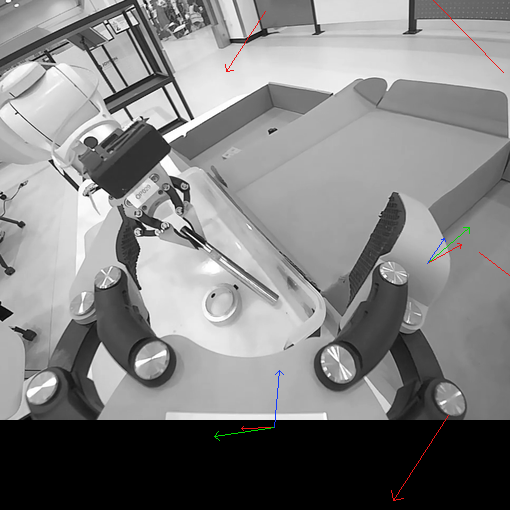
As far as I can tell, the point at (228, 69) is 3299 millimeters from the camera.
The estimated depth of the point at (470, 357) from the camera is 225 millimeters.
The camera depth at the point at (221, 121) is 615 millimeters.
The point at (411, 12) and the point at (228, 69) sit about 2204 millimeters from each other.
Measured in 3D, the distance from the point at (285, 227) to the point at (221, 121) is 399 millimeters.
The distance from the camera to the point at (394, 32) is 2465 millimeters.
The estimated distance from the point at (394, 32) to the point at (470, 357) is 3268 millimeters.
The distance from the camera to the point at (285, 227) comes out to 319 millimeters.
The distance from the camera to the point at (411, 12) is 2282 millimeters.
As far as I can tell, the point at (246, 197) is 383 millimeters from the camera.
